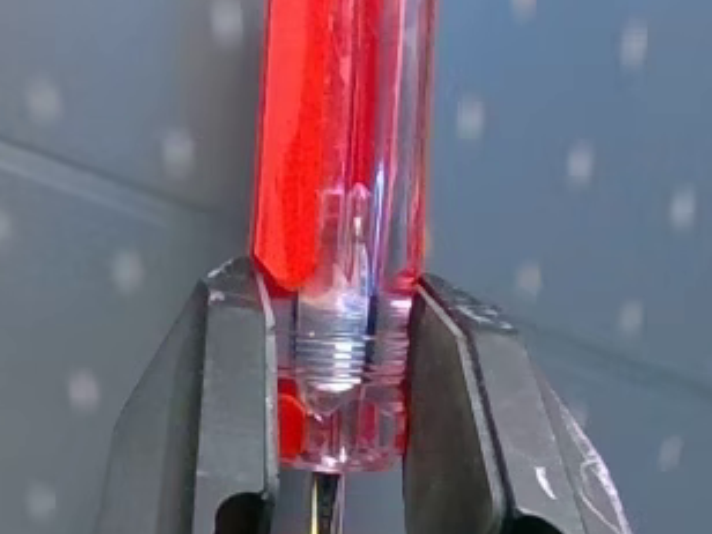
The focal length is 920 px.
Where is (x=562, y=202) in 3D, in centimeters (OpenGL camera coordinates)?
(3.7, 1.2, -17.0)

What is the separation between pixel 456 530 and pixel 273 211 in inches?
1.80

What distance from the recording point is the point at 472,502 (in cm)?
8.5

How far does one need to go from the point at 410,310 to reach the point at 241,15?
64mm

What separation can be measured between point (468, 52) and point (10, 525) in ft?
0.391

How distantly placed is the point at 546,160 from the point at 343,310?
2.77 inches

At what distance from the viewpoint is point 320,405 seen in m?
0.112

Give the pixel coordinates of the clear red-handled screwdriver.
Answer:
[340,89]

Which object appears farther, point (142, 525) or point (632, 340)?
point (632, 340)

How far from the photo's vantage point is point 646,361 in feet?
0.596

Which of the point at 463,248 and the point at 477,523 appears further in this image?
the point at 463,248

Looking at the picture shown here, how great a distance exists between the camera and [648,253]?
176mm

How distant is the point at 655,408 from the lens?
0.185 meters

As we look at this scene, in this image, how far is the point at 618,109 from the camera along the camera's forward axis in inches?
6.61

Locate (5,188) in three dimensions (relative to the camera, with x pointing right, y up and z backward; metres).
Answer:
(-0.059, 0.013, -0.148)

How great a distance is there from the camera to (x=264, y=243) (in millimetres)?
115

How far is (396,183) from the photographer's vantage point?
11.3 cm
